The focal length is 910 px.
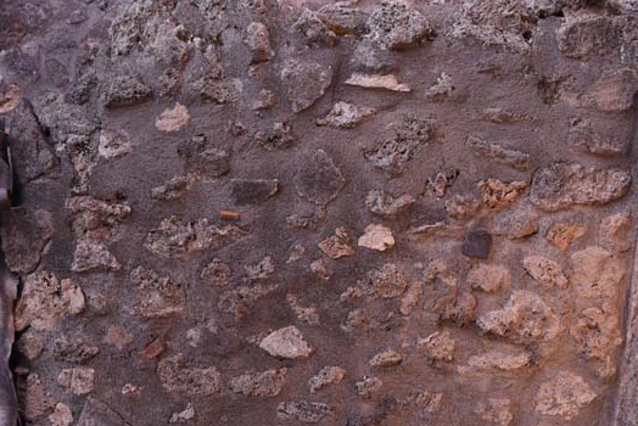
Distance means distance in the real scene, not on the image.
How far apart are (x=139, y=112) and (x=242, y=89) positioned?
0.31 m

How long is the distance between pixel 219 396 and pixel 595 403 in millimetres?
1155

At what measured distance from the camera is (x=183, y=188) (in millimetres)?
2630

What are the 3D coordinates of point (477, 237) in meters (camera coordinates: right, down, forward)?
(0.47, 0.08, 2.72)

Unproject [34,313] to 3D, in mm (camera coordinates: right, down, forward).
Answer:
(-836, 295, 2618)

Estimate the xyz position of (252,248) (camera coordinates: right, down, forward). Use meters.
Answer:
(-0.20, 0.11, 2.68)

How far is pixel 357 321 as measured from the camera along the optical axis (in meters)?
2.71

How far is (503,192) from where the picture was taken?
2.69 m

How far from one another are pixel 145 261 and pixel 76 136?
1.34ft

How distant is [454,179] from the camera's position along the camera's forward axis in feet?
8.84

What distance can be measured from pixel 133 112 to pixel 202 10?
36 centimetres

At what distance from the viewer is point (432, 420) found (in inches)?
109

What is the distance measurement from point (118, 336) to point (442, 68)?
1.23 meters

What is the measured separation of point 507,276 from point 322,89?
784mm

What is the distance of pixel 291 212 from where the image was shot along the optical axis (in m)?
2.68

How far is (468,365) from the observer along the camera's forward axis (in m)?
2.75

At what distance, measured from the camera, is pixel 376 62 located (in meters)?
2.65

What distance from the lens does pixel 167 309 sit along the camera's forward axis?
8.73 feet
